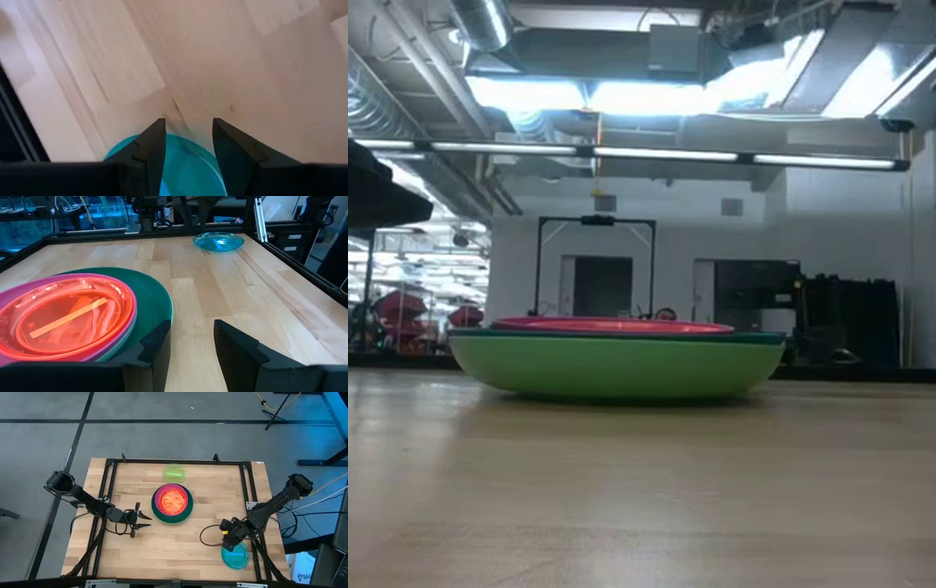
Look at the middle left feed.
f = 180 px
Query: Relative to my gripper, is the translucent orange plate at column 71, row 318 on the left or the right? Reply in plain English.
Result: Measured against the claw, the translucent orange plate at column 71, row 318 lies left.
Query: Guess how far the translucent orange plate at column 71, row 318 is from the lens. Round it. Reply in plain English.
Result: From the viewpoint of this photo, the translucent orange plate at column 71, row 318 is 23 cm away.
